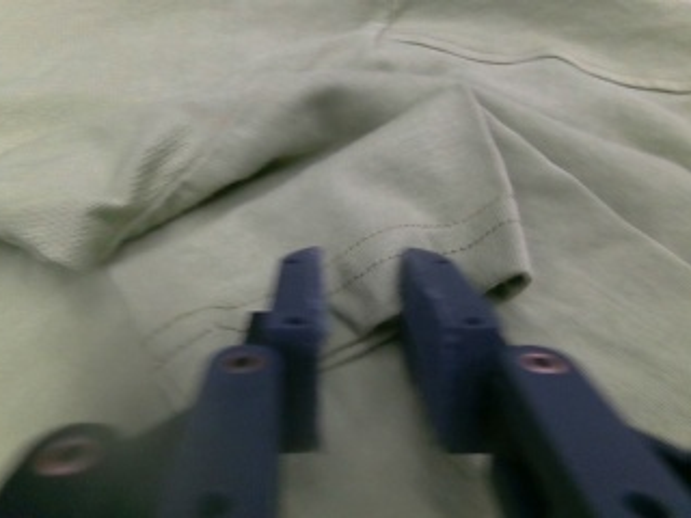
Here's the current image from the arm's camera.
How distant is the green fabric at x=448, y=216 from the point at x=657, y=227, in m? Estimated: 0.066 meters.
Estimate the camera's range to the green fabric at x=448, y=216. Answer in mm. Looks like 98 millimeters.
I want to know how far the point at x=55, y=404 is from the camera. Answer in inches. About 4.2 inches from the camera.
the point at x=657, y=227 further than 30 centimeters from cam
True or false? false
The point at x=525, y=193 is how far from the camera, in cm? I'd say 12.8 centimeters.
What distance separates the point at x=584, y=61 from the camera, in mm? Roughly 160 millimeters.
